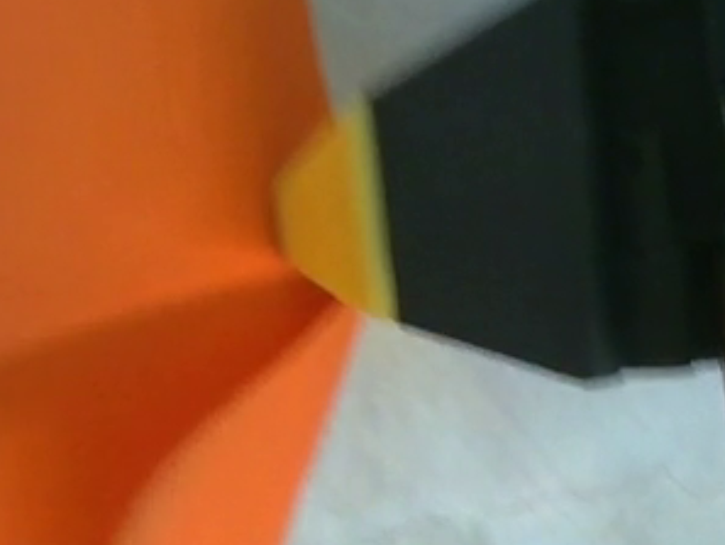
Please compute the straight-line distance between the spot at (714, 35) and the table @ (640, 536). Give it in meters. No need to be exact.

approximately 0.14 meters

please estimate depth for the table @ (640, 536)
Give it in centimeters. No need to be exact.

approximately 24 centimeters

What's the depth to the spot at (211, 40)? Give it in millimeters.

approximately 181 millimeters

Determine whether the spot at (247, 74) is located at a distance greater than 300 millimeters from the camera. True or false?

false

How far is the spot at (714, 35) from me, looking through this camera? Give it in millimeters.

approximately 136 millimeters

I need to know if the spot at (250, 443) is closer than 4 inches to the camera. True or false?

false

